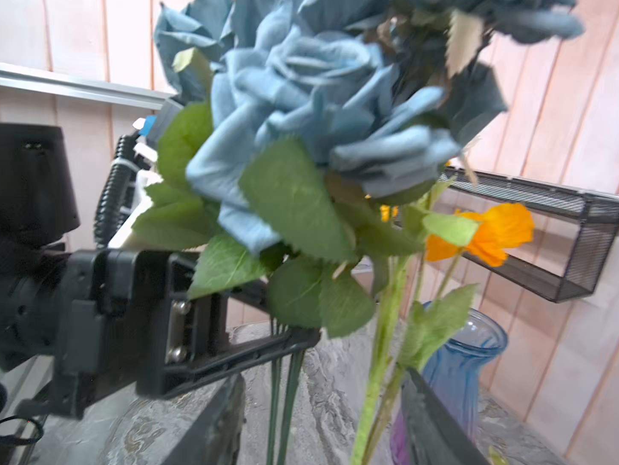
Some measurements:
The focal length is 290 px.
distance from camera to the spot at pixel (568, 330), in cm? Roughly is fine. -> 47 centimetres
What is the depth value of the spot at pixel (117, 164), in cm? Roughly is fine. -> 17 centimetres
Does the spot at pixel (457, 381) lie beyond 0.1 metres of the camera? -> yes
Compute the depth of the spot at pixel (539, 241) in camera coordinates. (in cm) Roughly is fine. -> 50 centimetres
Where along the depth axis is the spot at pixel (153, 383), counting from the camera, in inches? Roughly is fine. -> 5 inches
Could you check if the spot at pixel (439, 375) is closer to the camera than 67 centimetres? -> yes
